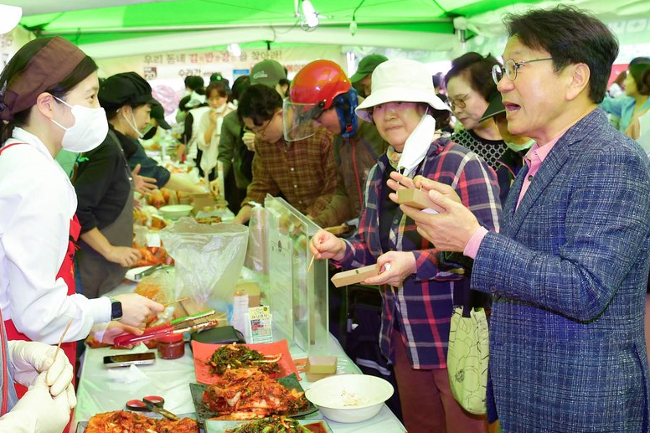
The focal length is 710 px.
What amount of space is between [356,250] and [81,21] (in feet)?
27.6

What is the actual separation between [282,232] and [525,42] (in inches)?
50.5

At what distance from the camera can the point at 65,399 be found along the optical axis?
58.8 inches

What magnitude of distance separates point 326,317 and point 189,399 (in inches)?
22.1

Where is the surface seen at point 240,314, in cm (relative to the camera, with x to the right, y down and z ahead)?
(-34, 40, 287)

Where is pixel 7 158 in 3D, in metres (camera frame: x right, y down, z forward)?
(-0.91, -0.17, 2.00)

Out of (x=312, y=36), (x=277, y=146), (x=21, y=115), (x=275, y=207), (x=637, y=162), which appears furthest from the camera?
(x=312, y=36)

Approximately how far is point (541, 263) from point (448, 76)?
2.07m

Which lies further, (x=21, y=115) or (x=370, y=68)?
(x=370, y=68)

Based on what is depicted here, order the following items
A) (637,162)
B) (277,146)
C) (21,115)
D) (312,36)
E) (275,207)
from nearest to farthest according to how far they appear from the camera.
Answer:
(637,162) < (21,115) < (275,207) < (277,146) < (312,36)

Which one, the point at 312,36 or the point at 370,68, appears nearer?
the point at 370,68

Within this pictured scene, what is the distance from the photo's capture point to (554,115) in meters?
1.87

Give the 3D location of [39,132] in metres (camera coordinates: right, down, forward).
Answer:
(-0.90, -0.26, 2.21)

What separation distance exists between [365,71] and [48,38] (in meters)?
2.66

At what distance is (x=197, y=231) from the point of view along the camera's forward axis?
3151 mm

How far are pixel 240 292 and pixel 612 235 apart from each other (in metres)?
1.65

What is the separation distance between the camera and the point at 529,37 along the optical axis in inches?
74.3

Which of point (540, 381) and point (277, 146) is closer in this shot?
point (540, 381)

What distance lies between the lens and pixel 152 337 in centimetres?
278

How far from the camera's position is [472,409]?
2.47 metres

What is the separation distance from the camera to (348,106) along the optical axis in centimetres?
390

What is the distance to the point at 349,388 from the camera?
2284 mm

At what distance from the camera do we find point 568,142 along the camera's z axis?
181 centimetres
